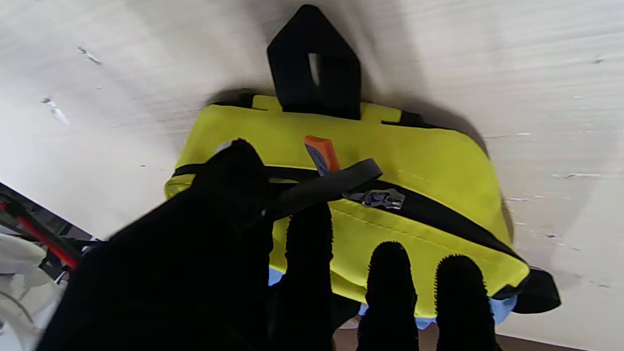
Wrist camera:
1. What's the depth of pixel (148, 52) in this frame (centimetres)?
Close to 25.9 cm.
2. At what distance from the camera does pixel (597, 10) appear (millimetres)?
I'd say 148 mm.
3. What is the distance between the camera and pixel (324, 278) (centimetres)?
12.7 cm from the camera.
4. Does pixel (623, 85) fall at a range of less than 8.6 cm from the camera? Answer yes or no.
no
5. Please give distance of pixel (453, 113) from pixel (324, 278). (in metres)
~0.148 m
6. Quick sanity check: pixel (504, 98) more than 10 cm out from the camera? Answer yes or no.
yes
